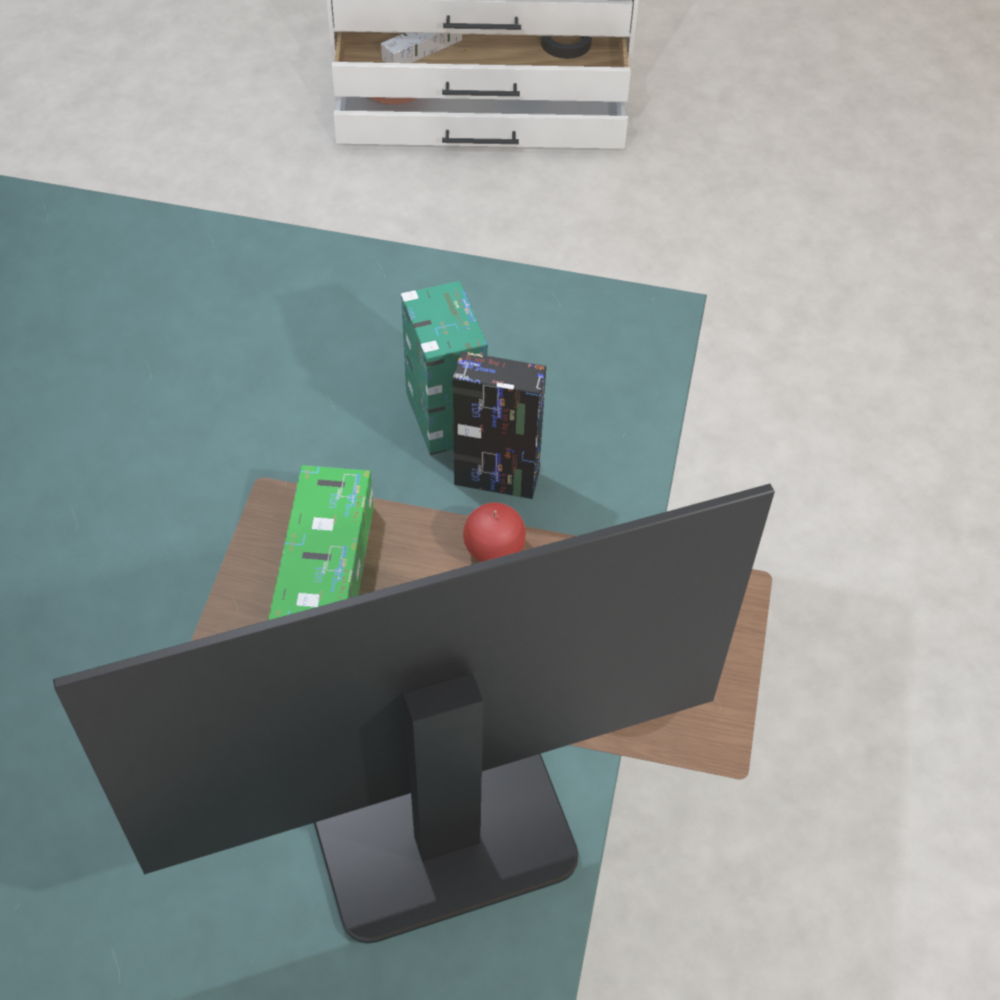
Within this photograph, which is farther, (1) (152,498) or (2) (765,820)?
(2) (765,820)

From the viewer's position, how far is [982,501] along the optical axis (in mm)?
2457

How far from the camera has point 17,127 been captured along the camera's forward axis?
9.810 feet

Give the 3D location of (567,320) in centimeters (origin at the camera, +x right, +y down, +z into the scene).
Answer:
(8.0, -21.3, 168.1)

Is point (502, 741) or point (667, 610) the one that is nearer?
point (667, 610)

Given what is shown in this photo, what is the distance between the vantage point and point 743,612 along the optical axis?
1445mm

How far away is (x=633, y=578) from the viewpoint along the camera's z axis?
1049 millimetres

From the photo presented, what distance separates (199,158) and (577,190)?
787mm

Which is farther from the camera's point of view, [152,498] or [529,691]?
[152,498]

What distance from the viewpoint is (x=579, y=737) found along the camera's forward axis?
1238 millimetres

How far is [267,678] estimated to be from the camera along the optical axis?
98.9 centimetres

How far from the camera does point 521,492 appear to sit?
4.981ft

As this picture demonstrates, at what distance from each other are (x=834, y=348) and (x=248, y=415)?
55.94 inches

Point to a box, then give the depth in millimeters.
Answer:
(497, 424), 1435 millimeters

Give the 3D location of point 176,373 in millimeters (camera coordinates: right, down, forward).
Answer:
(-370, -145, 1621)

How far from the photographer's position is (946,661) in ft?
7.44

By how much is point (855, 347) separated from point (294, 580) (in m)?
1.59

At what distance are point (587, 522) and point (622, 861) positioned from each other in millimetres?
748
